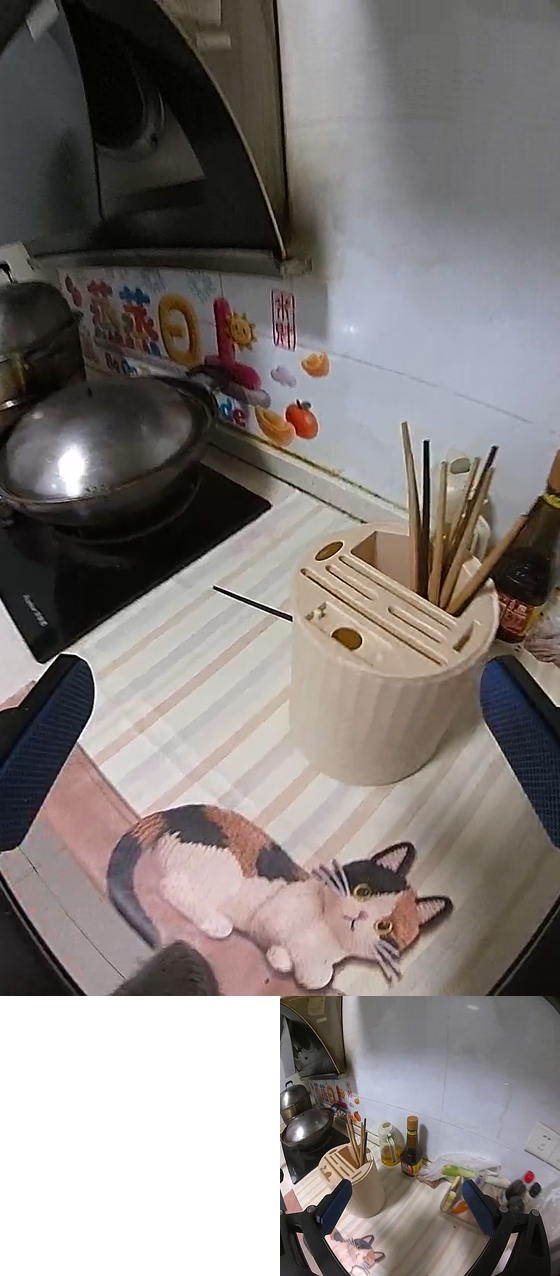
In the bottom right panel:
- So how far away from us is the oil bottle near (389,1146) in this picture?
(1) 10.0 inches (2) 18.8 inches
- 2
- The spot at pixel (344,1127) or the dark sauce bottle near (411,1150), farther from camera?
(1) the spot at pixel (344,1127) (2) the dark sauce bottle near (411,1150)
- 1
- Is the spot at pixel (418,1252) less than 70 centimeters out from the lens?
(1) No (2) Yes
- 2
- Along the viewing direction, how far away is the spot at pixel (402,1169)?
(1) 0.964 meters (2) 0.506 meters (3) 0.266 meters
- 2
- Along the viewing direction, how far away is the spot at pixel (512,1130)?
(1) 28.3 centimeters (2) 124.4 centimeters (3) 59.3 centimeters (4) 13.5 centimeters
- 1
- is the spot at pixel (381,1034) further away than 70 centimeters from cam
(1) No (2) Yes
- 1
